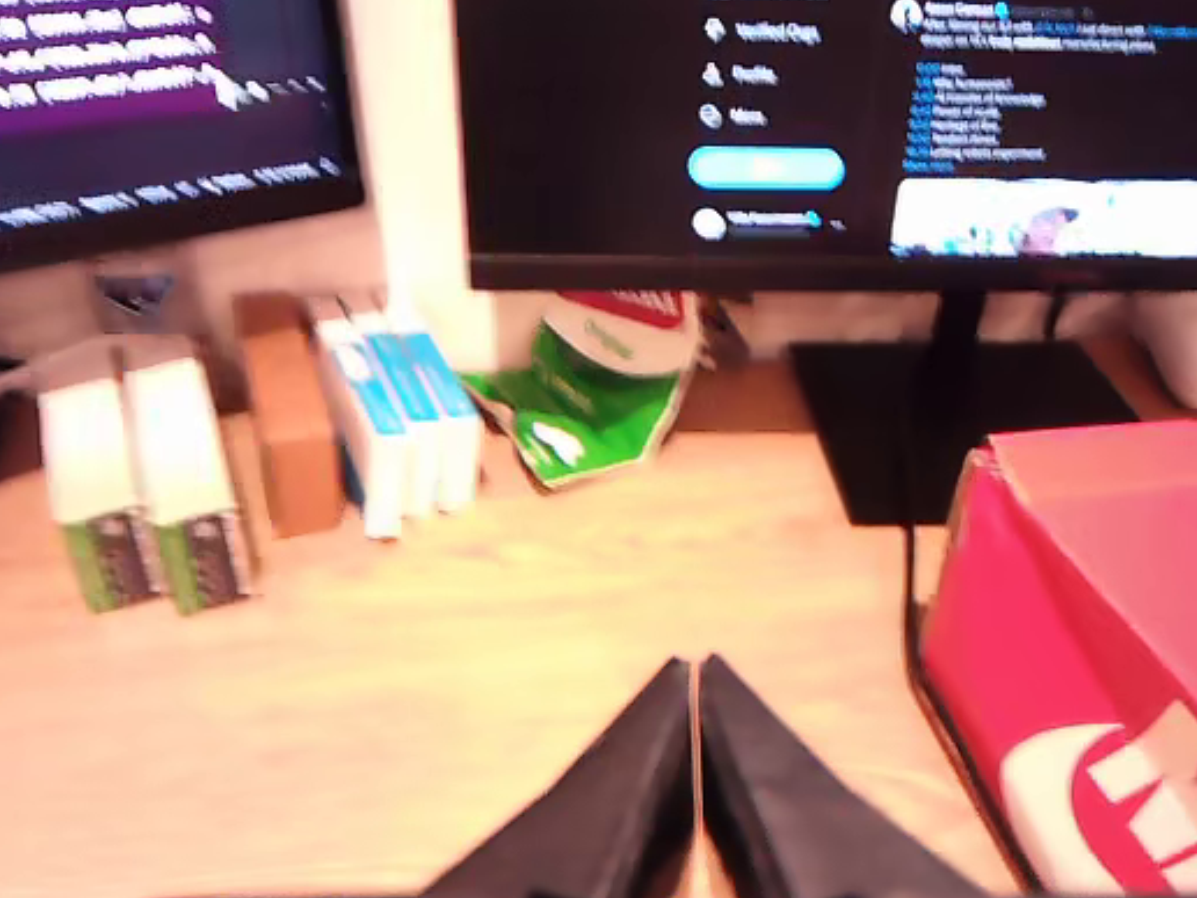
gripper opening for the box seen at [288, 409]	32mm
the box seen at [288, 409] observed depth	496mm
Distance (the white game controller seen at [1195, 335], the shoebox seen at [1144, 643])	394mm
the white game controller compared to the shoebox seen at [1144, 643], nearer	the shoebox
